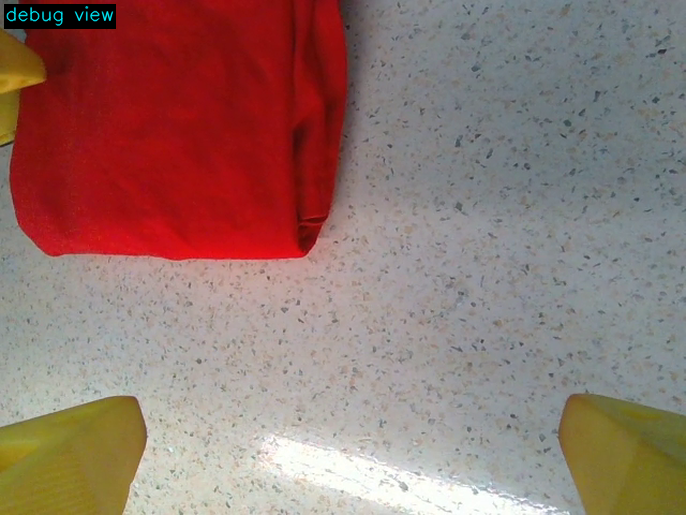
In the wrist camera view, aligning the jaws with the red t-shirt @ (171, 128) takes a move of 9.6 centimeters to the left and 3.6 centimeters up.
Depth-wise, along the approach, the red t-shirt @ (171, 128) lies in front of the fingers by 16.6 centimeters.
